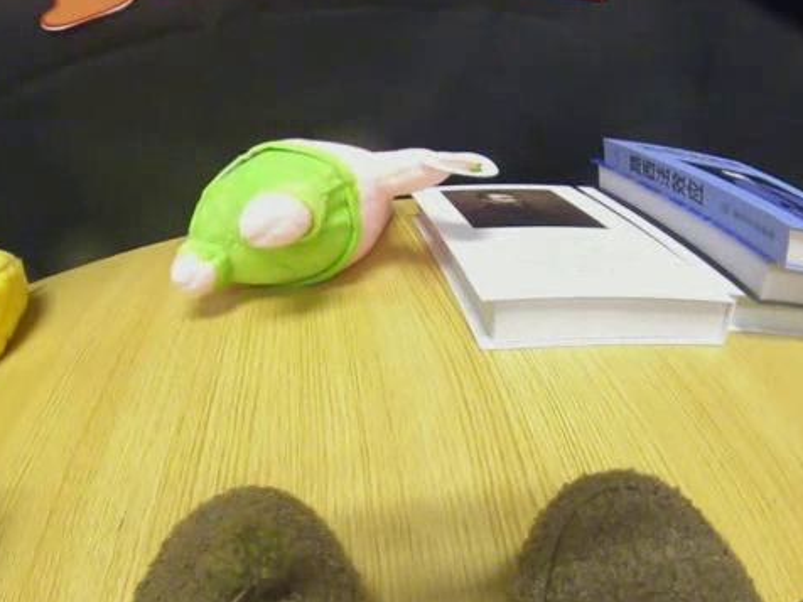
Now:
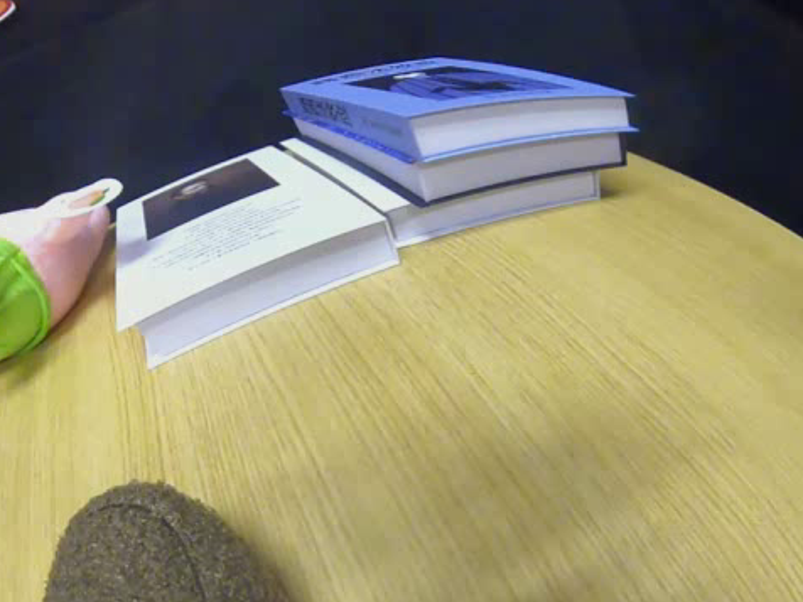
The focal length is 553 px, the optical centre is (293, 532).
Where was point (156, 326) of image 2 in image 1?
[505, 311]
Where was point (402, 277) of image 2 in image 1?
[728, 358]
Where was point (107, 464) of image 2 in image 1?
[440, 425]
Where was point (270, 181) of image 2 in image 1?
[593, 221]
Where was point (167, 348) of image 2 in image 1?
[507, 337]
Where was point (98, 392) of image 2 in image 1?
[416, 352]
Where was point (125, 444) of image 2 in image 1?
[464, 412]
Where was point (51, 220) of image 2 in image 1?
[410, 167]
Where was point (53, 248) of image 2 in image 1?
[384, 195]
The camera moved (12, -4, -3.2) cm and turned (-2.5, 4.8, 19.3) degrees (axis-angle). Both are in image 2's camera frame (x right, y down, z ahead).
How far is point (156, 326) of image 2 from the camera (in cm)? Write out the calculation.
Match in image 1: (505, 311)
Lens distortion: too large to triangulate
Depth ≈ 28.5 cm
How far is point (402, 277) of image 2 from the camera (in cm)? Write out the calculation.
Match in image 1: (728, 358)
Lens distortion: too large to triangulate
Depth ≈ 27.5 cm
